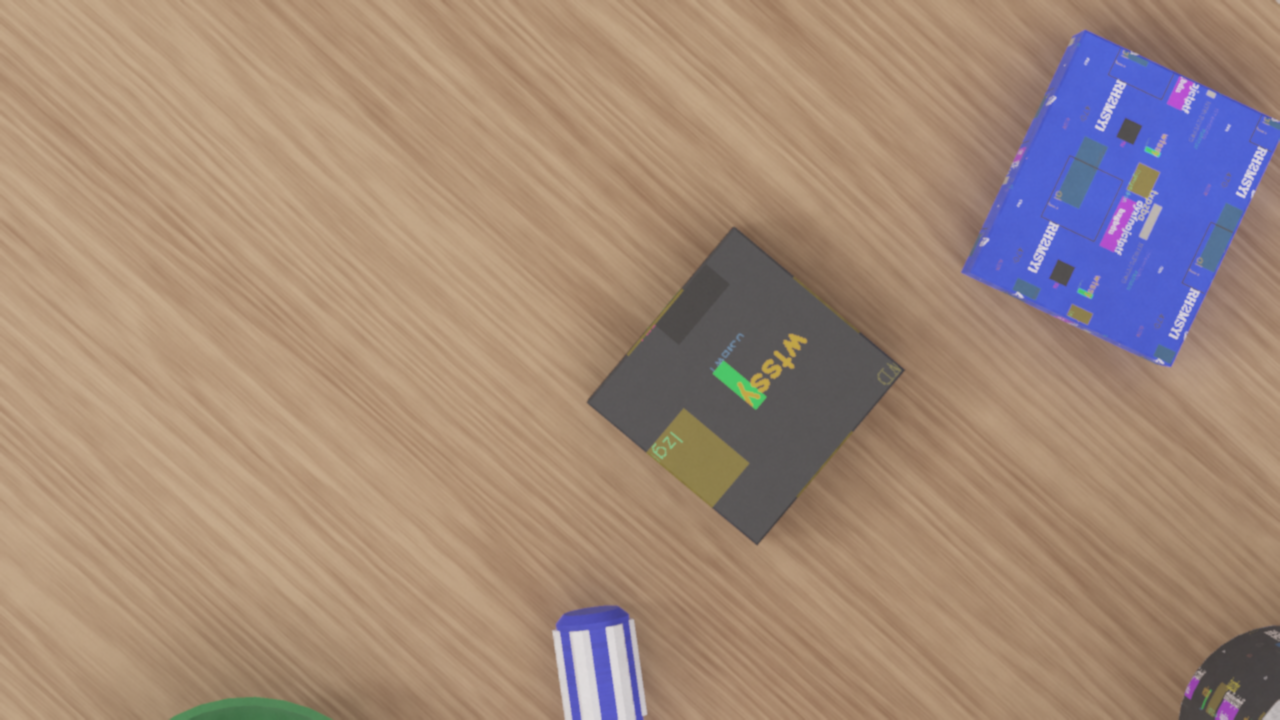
<question>So how far is the spot at pixel (627, 396) from the spot at pixel (162, 26), in cm?</question>
<answer>20.9 cm</answer>
<question>Please tell me the depth of the box at (1123, 198) as seen from the camera. Give it in cm.</question>
<answer>92.0 cm</answer>
<question>Guess how far the spot at pixel (16, 473) is from the lens. Give it in cm.</question>
<answer>95.1 cm</answer>
<question>49 cm: is the spot at pixel (706, 59) farther than that from the camera?</question>
<answer>yes</answer>
<question>What is the distance between the camera and the spot at pixel (627, 396), in cm?</question>
<answer>92.4 cm</answer>
<question>Looking at this photo, what's the depth of the spot at pixel (314, 488), in cm?</question>
<answer>95.2 cm</answer>
<question>What's the distance to the spot at pixel (196, 458) from the camera position, in cm?</question>
<answer>95.1 cm</answer>
